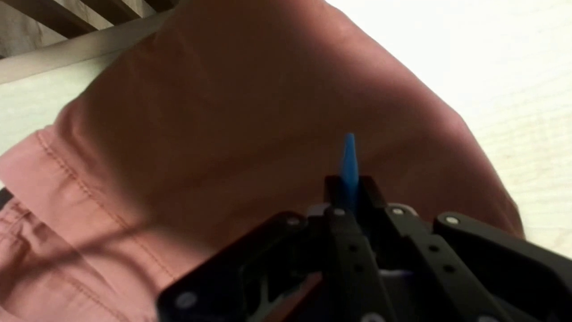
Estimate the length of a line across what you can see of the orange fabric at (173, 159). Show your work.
Real size ≈ 25.7 cm
Edge pixels: (15, 196), (439, 99)
Size in the image = sqrt((439 - 15)^2 + (196 - 99)^2) = 435 px
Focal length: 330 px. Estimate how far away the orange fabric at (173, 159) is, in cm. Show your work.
Distance = focal length * real size / size in the image = 330 * 25.7 / 435 = 19.5 cm
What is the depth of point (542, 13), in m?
0.22
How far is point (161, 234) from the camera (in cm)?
21.8
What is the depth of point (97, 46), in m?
0.26
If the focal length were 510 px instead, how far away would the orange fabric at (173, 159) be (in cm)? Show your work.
Distance = focal length * real size / size in the image = 510 * 25.7 / 435 = 30.1 cm
